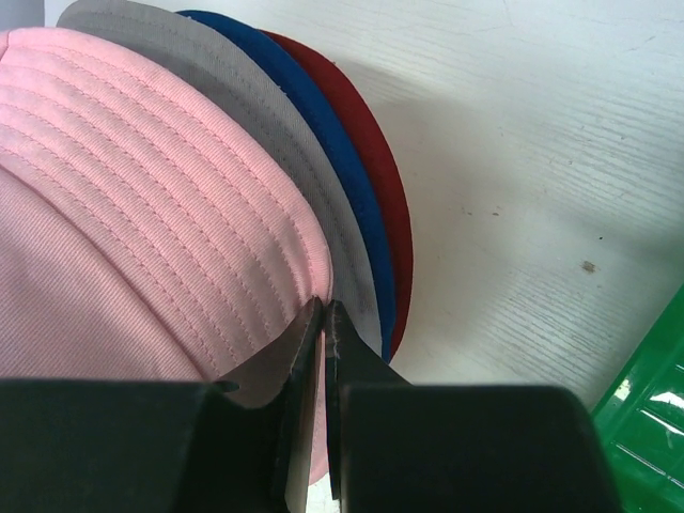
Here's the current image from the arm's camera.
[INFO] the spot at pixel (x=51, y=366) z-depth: 0.12 m
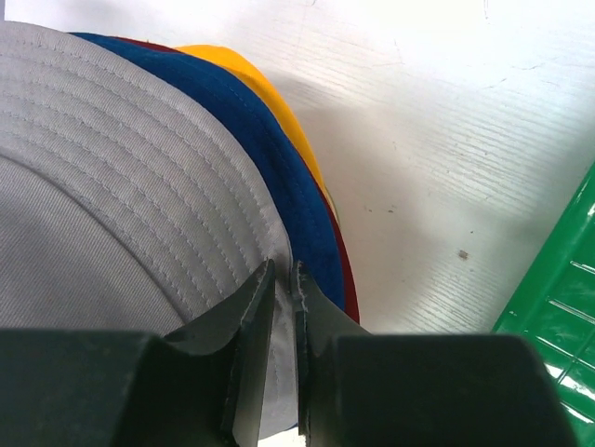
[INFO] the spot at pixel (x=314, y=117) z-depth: 0.28 m
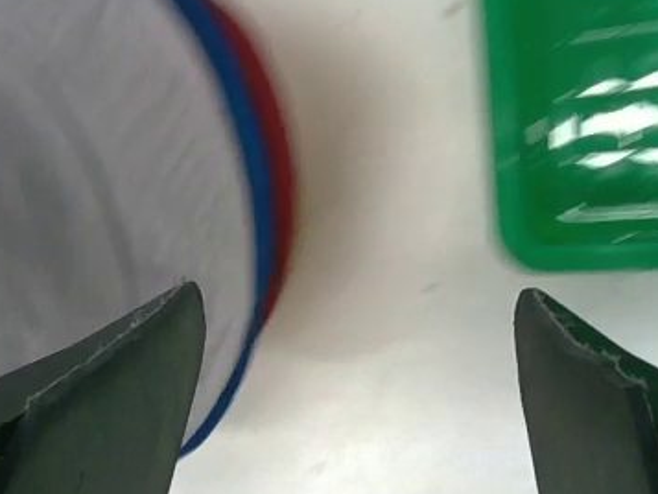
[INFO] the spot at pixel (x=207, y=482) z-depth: 0.47 m
